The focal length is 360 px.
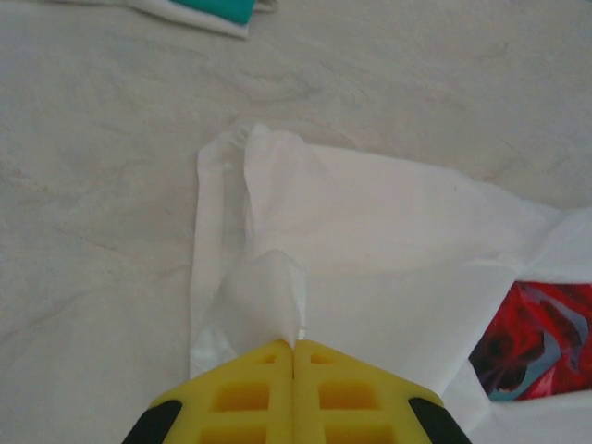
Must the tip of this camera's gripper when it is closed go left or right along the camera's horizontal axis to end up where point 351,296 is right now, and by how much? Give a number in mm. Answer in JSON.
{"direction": "right", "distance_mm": 40}

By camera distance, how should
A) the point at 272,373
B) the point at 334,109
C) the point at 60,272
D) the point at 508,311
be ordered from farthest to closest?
the point at 334,109 > the point at 508,311 > the point at 60,272 > the point at 272,373

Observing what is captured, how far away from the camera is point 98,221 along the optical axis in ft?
0.750

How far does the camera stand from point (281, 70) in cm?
30.5

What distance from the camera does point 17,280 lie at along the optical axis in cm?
20.7

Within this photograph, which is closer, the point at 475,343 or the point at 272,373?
the point at 272,373

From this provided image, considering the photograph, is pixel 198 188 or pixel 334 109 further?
pixel 334 109

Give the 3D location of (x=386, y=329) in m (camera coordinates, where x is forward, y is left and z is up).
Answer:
(0.234, -0.062, -0.069)

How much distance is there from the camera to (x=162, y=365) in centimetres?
21.0

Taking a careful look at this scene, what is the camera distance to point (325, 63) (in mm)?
319

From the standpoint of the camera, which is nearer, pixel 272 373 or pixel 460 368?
pixel 272 373

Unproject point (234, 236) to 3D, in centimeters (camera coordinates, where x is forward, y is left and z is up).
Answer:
(24.6, 3.8, -0.9)

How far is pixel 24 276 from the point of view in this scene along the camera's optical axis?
0.684ft

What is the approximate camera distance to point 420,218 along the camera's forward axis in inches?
10.79

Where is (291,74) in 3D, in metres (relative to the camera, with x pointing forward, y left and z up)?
(0.306, -0.001, 0.126)

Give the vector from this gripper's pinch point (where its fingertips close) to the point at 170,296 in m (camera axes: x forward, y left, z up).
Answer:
(0.131, 0.075, -0.010)

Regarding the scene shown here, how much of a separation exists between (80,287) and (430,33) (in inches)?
15.20

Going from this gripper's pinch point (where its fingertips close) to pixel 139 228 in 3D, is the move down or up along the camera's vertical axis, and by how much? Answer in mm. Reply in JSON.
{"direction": "up", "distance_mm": 32}

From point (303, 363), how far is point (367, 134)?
0.840ft

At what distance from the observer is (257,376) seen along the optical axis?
72 millimetres

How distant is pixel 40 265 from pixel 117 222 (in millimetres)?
49

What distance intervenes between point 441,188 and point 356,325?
13.2 centimetres

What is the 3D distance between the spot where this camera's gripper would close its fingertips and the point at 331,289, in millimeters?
150

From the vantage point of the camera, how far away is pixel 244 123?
0.279 m

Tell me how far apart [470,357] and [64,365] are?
250mm

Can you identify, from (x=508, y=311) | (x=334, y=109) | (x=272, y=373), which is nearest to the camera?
(x=272, y=373)

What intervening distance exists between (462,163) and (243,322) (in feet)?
0.889
